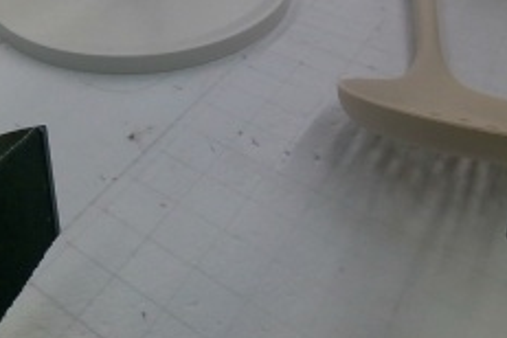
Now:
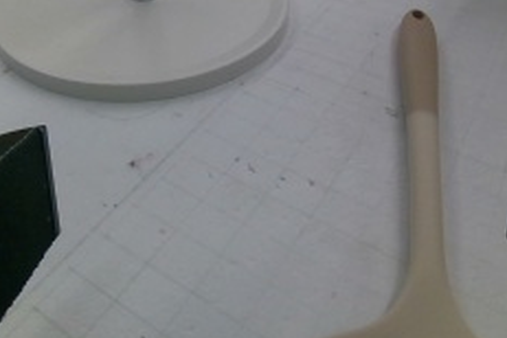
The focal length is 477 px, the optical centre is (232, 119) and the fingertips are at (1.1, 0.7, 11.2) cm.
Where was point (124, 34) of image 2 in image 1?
[121, 5]
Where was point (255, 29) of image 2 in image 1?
[258, 2]
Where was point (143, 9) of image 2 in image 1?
out of view
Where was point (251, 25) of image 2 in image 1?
out of view
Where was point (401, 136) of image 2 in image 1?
[409, 111]
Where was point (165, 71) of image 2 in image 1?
[165, 43]
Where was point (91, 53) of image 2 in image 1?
[88, 25]
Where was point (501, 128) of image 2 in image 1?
out of view
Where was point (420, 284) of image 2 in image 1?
[435, 261]
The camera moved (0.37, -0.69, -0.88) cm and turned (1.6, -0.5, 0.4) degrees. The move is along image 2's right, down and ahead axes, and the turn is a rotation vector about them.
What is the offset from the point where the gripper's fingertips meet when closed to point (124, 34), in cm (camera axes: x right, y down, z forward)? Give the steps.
Match in image 1: (121, 5)
Lens distortion: small
Without the rotation = (121, 5) rotated by (-1.6, 0.5, -0.4) degrees = (125, 20)
Shift in y = 20 − 34 = -14 px
Pixels from centre = 20 − 119 = -99 px
Depth = (focal length × move down − pixels from centre × move ahead) ÷ shift = (477 × (-0.69) − (-99) × (-0.88)) ÷ (-14) = (-329.13 − 87.12) ÷ (-14) = -416.25 ÷ (-14) = 29.7 cm
Right of the camera = (x − centre x) × depth ÷ focal length = (124 − 232) × 29.7 ÷ 477 = -6.7 cm
Down from the camera = (y − centre y) × depth ÷ focal length = (34 − 119) × 29.7 ÷ 477 = -5.3 cm
From the fingertips = (right, down, depth) − fingertips = (-6.7, -5.3, 29.7) − (1.1, 0.7, 11.2) = (-7.8, -6.0, 18.5) cm
Between the fingers? no
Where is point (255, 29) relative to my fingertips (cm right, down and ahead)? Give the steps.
Match in image 1: (258, 2)
Lens distortion: small
Without the rotation = (258, 2) rotated by (-1.6, 0.5, -0.4) degrees = (261, 16)
Shift in y = 16 − 29 = -13 px
Pixels from centre = 16 − 119 = -103 px
Depth = (focal length × move down − pixels from centre × move ahead) ÷ shift = (477 × (-0.69) − (-103) × (-0.88)) ÷ (-13) = (-329.13 − 90.64) ÷ (-13) = -419.77 ÷ (-13) = 32.3 cm
Right of the camera = (x − centre x) × depth ÷ focal length = (255 − 232) × 32.3 ÷ 477 = 1.6 cm
Down from the camera = (y − centre y) × depth ÷ focal length = (29 − 119) × 32.3 ÷ 477 = -6.1 cm
From the fingertips = (right, down, depth) − fingertips = (1.6, -6.1, 32.3) − (1.1, 0.7, 11.2) = (0.5, -6.8, 21.1) cm
Between the fingers? no
